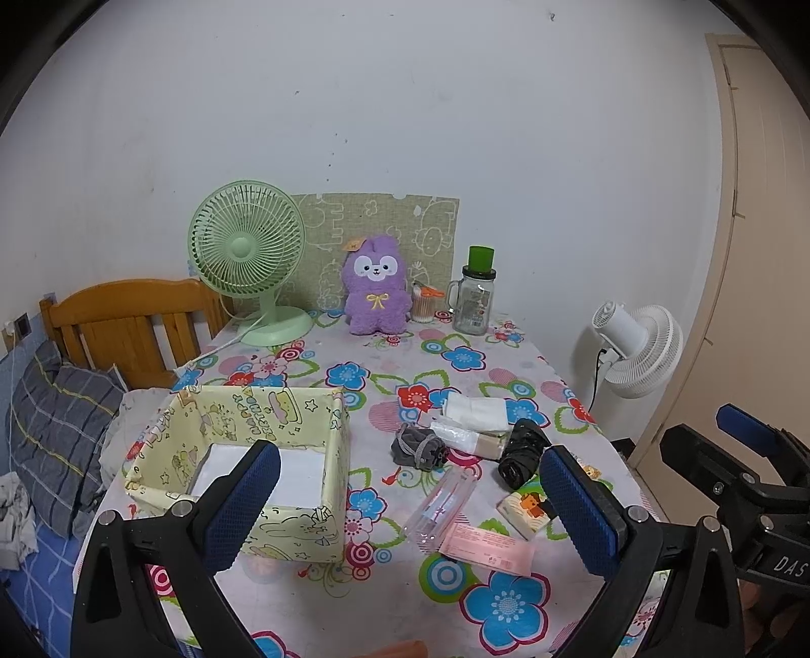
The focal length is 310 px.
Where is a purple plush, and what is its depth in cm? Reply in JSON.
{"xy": [378, 302], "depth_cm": 62.3}
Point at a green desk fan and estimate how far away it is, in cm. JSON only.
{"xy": [246, 232], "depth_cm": 43.1}
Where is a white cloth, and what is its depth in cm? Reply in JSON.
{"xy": [479, 414], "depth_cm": 40.0}
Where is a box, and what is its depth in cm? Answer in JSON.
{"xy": [302, 419], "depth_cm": 32.5}
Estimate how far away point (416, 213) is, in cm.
66.9
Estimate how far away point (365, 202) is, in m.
0.643
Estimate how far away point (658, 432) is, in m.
1.047
